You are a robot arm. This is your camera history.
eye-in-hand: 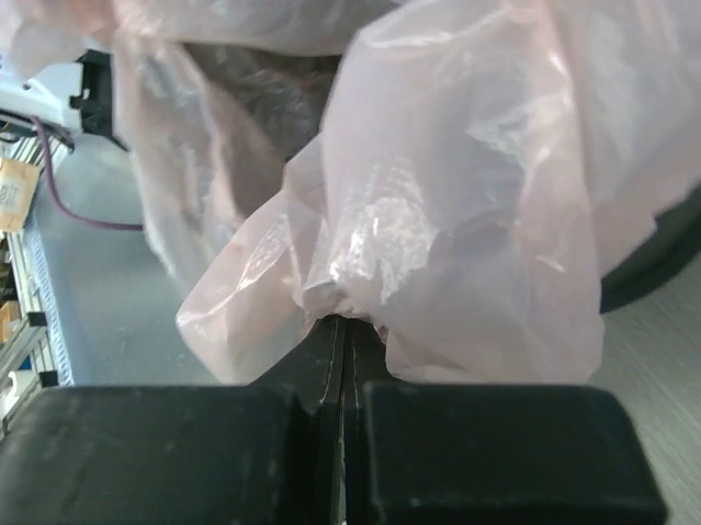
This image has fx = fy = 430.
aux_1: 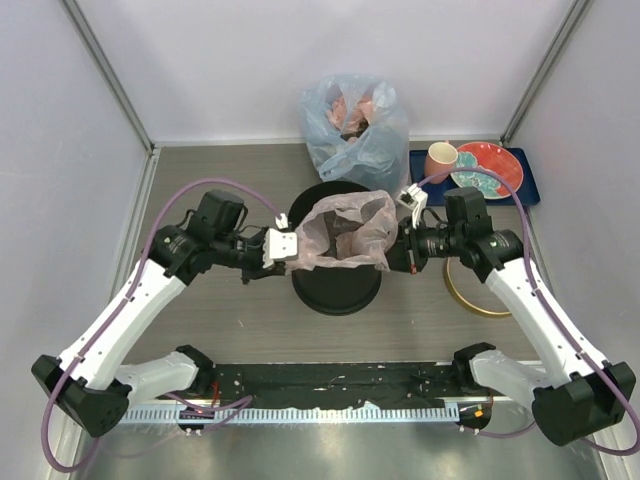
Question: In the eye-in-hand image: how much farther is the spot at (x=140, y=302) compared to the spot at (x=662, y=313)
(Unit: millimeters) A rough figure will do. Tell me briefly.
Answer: The spot at (x=140, y=302) sits 323 mm further back.

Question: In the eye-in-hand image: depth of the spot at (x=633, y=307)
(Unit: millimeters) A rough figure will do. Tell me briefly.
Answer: Looks like 281 mm.

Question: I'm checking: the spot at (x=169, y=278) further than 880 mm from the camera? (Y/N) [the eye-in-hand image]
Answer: N

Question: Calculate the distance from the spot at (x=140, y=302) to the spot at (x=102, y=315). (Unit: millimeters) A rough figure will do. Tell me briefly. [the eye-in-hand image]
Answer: Roughly 101 mm.

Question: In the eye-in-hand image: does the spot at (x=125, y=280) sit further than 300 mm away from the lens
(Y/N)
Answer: Y

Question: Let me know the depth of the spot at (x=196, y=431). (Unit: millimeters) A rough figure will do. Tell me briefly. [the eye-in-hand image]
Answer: Close to 32 mm.

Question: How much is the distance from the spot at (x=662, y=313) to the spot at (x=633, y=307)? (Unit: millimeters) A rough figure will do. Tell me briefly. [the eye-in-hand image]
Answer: Roughly 16 mm in a straight line.

